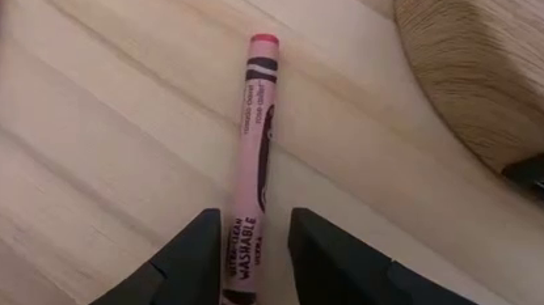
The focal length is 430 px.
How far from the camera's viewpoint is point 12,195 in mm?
99

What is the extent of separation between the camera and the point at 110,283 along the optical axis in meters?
0.097

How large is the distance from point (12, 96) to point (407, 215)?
4.15 inches

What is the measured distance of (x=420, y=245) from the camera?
10.5 centimetres

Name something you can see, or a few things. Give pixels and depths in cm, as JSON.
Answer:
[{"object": "pinkish-red crayon", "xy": [247, 161], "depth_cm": 10.4}]

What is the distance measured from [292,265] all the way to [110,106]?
0.061 metres

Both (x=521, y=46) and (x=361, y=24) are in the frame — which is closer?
(x=521, y=46)

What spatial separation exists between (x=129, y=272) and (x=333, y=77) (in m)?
0.071

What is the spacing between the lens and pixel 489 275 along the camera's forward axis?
10.5 cm

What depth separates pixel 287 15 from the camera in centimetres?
11.7

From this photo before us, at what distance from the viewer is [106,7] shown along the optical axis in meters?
0.113

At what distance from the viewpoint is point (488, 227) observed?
108 millimetres

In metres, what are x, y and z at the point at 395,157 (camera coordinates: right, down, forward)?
(0.030, 0.001, 0.110)

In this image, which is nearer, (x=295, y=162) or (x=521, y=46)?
(x=521, y=46)

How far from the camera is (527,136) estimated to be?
0.307 ft

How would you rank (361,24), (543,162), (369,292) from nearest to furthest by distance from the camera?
(369,292), (543,162), (361,24)

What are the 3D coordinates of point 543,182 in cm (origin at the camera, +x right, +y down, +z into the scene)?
(6.0, 0.7, 10.2)

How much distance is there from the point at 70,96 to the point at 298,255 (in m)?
0.071
